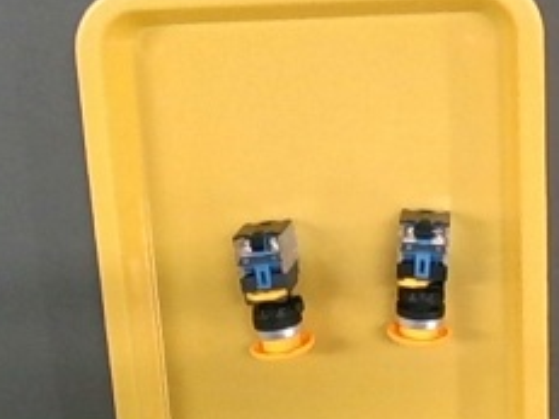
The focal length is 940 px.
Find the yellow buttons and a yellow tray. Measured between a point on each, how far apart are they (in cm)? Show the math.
Yellow buttons: pixel (272, 287), depth: about 53.9 cm
Yellow tray: pixel (325, 81), depth: about 55.6 cm
Offset across the image: about 12.3 cm
Depth offset = 55.6 - 53.9 = 1.7 cm
Straight-line distance = sqrt(offset across the image^2 + depth offset^2) = sqrt(12.3^2 + 1.7^2) = 12.4 cm
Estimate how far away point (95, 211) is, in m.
0.550
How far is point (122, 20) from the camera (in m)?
0.534
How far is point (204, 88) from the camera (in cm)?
56.2
